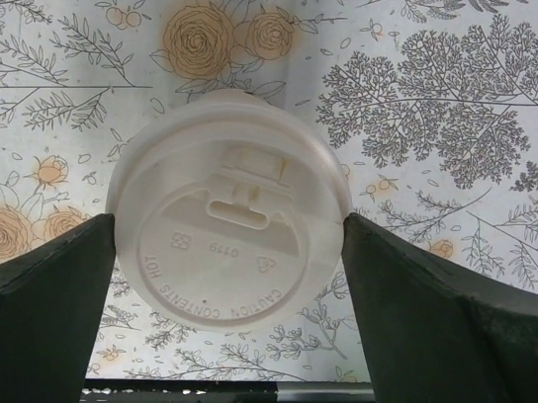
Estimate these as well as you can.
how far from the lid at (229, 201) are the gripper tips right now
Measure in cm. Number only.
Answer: 1.5
